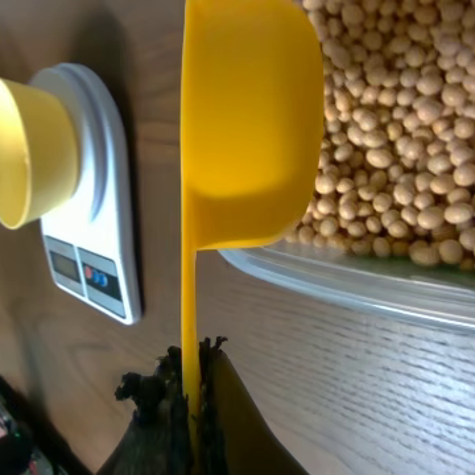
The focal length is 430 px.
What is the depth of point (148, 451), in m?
0.061
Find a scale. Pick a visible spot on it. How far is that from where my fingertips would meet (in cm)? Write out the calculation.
Where the fingertips would meet: pixel (181, 392), depth ≈ 9.5 cm
Scale: pixel (87, 226), depth ≈ 37.5 cm
Ahead = object depth - fingertip depth = 37.5 - 9.5 = 28.0 cm
Right of the fingertips ≈ -8.2 cm
Down from the fingertips ≈ -4.3 cm
Distance = sqrt(ahead^2 + right^2 + down^2) = sqrt(28.0^2 + (-8.2)^2 + (-4.3)^2) = 29.5 cm
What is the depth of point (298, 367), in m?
0.255
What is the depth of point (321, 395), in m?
0.246
